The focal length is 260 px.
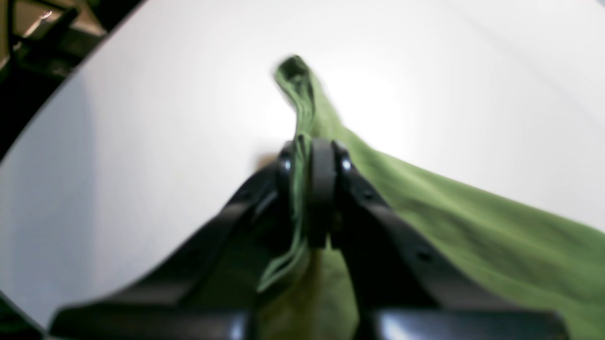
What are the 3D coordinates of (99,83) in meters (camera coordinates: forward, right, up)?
(0.262, -0.215, 0.092)

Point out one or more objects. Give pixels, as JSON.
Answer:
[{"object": "t-shirt", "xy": [425, 203]}]

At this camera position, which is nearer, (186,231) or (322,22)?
(186,231)

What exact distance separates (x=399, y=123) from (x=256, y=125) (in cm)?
13.7

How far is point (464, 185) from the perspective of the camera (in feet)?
0.710

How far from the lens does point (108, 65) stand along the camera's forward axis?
0.271 m

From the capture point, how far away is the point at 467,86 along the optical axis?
0.882 feet

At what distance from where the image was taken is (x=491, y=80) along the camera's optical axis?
27.3 cm

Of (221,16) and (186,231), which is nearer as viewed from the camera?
(186,231)

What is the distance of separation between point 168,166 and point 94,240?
7.8cm

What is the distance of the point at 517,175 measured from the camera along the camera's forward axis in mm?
227

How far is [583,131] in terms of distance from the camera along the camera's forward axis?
25.0 cm

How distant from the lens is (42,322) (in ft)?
0.571

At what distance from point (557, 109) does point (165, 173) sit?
0.388 meters

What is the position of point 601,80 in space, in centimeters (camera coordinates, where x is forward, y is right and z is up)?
(27.9, 32.8, 10.3)

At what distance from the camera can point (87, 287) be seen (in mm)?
185

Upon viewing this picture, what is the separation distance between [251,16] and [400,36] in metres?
0.177
